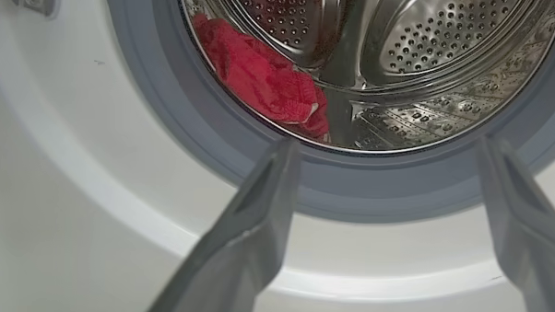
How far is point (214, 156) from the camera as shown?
14.86 inches

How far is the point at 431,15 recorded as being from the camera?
0.643 metres

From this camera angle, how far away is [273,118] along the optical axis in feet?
1.471

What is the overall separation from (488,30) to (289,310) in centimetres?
49.3

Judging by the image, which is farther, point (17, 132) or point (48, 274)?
point (48, 274)

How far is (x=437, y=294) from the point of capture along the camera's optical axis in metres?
0.404

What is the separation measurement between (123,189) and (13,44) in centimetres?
13.2

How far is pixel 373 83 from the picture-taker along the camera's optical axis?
2.412 ft

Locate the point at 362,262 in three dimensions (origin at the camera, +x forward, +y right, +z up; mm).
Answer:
(422, 77, -99)

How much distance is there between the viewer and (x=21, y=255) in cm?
46.8

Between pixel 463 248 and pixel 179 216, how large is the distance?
0.820 ft

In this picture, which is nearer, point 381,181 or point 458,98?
point 381,181

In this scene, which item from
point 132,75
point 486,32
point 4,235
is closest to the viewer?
point 132,75

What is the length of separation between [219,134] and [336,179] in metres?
0.105

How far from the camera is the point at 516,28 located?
614 mm

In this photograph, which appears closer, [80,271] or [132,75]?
[132,75]

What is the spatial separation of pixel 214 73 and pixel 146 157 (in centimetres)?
9.3

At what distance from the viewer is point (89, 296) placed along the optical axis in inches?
19.29

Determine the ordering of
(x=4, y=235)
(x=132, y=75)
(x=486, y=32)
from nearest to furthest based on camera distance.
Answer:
(x=132, y=75) < (x=4, y=235) < (x=486, y=32)

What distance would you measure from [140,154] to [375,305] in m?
0.242

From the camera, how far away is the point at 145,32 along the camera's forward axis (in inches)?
12.91

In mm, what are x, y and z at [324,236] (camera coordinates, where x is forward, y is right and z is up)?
(412, 41, -71)

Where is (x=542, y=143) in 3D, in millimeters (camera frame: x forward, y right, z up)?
(308, 197, 8)
